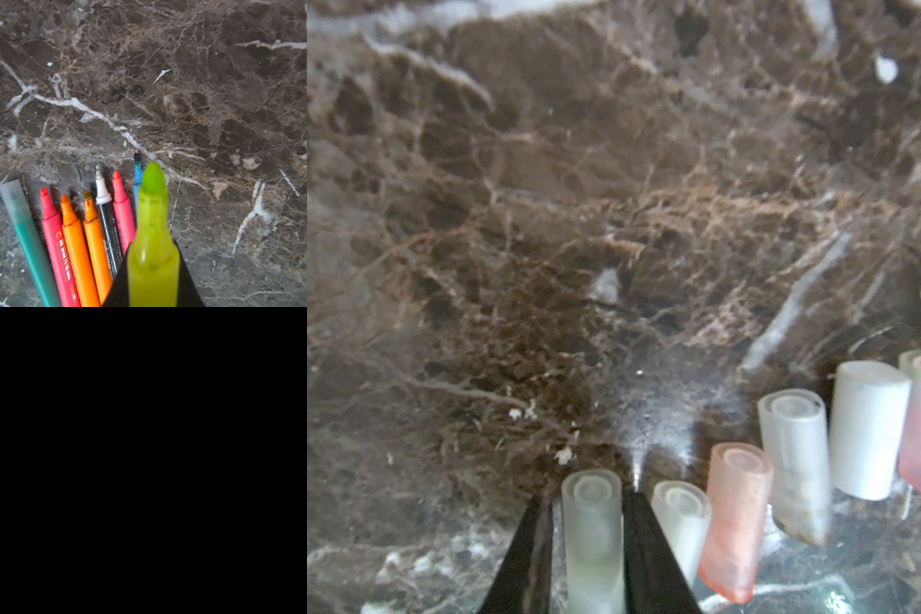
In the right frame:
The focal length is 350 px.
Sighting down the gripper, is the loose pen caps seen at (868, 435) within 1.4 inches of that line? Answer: no
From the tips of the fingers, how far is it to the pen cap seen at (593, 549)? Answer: 0.8 centimetres
